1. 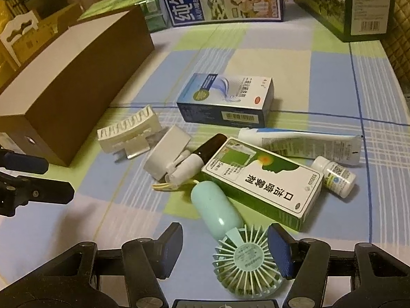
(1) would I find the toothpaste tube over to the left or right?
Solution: right
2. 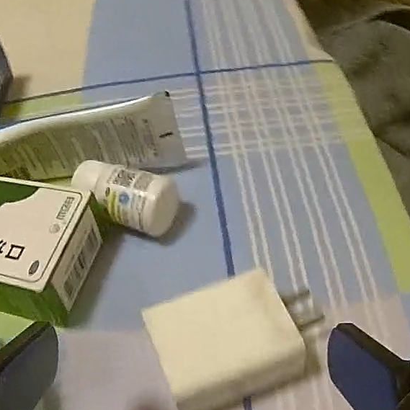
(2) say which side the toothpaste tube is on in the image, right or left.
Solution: left
